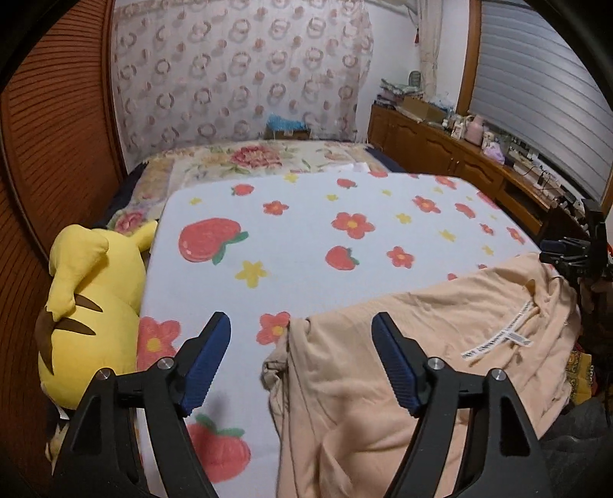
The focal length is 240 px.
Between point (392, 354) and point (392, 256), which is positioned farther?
point (392, 256)

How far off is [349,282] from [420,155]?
68.85 inches

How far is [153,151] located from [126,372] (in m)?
1.98

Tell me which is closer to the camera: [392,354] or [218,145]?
[392,354]

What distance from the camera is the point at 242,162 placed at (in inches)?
40.76

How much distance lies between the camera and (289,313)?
18.5 centimetres

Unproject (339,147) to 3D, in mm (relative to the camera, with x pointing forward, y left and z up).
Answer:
(1337, -244, 684)

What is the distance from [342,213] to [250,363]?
0.21 m

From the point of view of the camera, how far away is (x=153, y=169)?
2.959 ft

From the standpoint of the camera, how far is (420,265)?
0.24 meters

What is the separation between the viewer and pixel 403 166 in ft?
5.64

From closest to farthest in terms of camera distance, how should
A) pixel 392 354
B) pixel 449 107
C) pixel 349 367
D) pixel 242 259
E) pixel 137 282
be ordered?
pixel 392 354
pixel 349 367
pixel 242 259
pixel 137 282
pixel 449 107

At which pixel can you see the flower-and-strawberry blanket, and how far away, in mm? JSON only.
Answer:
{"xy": [306, 238], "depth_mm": 252}

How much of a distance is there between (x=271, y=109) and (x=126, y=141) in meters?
1.28

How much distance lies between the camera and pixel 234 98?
1.53 meters

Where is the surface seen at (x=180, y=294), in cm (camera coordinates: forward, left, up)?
(18.9, 10.6, -3.2)

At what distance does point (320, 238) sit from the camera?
252mm

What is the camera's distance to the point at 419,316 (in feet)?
0.62
